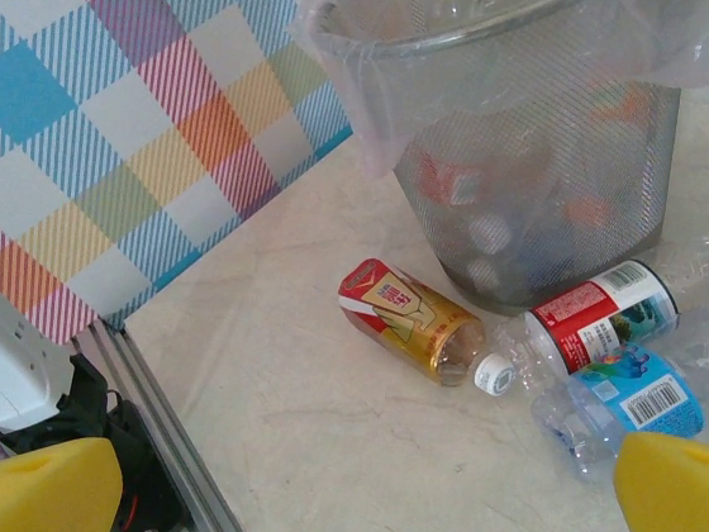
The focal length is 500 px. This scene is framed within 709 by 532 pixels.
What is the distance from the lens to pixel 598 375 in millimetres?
323

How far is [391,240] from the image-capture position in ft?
1.995

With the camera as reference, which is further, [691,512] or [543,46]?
[543,46]

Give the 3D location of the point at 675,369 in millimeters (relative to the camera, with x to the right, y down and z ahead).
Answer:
(202, 65, 308)

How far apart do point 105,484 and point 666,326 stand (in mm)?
385

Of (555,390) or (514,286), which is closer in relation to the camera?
(555,390)

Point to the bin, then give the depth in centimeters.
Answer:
(528, 120), 31.4 centimeters

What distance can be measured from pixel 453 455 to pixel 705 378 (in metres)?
0.185

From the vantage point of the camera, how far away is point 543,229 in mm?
386

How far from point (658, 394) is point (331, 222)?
1.508 ft

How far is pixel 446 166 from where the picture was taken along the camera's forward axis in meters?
0.362

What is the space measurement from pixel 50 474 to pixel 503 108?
291 mm

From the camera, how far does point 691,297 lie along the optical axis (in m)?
0.399

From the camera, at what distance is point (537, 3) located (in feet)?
0.840

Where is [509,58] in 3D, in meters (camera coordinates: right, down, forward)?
(0.087, -0.116, 0.278)

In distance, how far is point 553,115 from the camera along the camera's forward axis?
0.311 metres

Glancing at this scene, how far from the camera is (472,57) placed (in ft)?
0.917

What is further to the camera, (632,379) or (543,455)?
(543,455)
